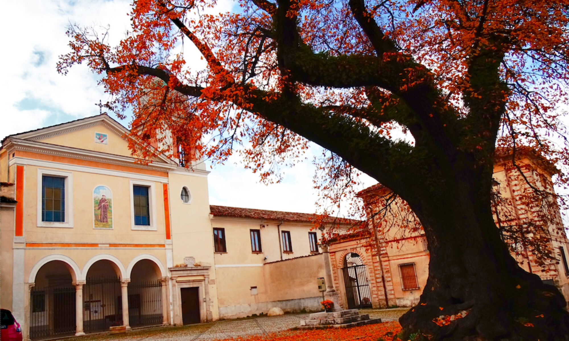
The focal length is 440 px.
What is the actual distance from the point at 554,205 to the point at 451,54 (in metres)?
4.37

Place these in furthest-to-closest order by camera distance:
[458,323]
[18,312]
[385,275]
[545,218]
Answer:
[385,275] > [18,312] > [545,218] > [458,323]

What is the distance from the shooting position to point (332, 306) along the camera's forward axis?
1431 centimetres

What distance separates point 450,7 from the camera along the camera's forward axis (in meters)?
7.82

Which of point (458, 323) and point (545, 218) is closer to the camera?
point (458, 323)

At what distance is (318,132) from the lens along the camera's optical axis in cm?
785

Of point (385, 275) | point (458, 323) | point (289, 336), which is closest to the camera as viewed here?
point (458, 323)

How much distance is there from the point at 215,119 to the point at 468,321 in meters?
5.87

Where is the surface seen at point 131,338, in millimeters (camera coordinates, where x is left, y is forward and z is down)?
(5726, 16250, 6272)

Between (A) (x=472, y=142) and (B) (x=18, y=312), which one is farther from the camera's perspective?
(B) (x=18, y=312)

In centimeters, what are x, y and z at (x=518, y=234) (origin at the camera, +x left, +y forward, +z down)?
(-545, 1016, 150)

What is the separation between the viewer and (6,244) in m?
17.4

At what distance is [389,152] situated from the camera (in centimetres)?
798

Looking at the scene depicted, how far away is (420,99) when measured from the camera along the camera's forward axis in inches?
292

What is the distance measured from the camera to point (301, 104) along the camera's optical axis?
789cm

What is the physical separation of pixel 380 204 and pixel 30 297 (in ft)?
47.4

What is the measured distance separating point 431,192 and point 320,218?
3854 millimetres

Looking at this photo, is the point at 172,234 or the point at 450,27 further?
the point at 172,234

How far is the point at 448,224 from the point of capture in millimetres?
7828

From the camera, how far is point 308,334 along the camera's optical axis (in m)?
12.3

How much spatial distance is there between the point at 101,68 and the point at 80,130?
13.7 metres

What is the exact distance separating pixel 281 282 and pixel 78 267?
1207 cm

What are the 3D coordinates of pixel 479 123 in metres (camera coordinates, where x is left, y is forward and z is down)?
(-3.53, 7.89, -0.86)
